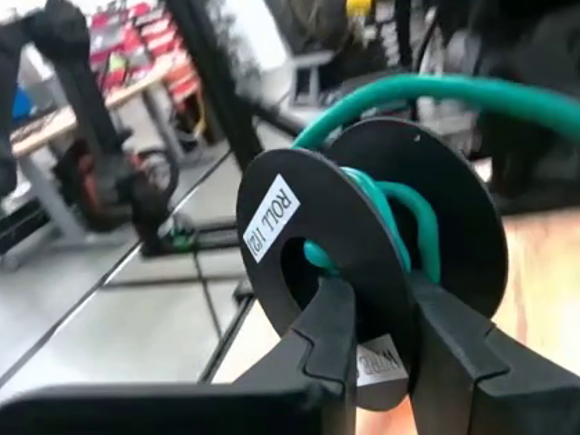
sensor-to-spot at pixel (72, 39) distance (m): 0.7
the spot at pixel (72, 39) to the black spool at (368, 242) dist (m): 0.7
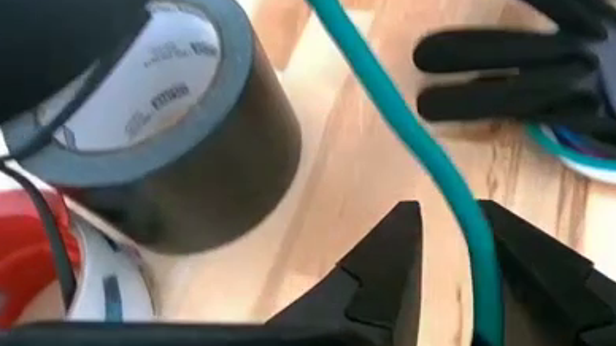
sensor-to-spot at pixel (391, 16) distance (m): 0.3
the spot at pixel (259, 161) to the spot at pixel (459, 65) dist (m): 0.1
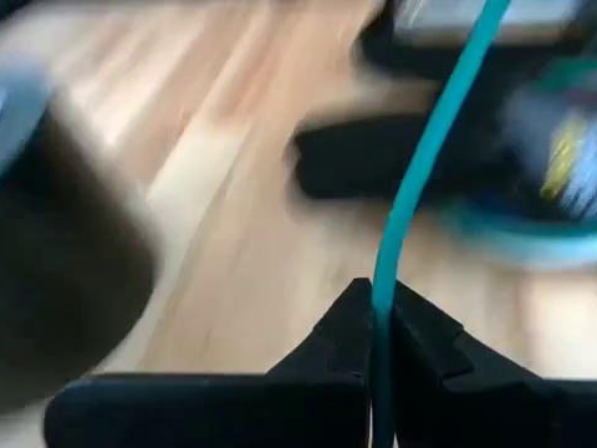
sensor-to-spot at pixel (5, 322) distance (m): 0.1
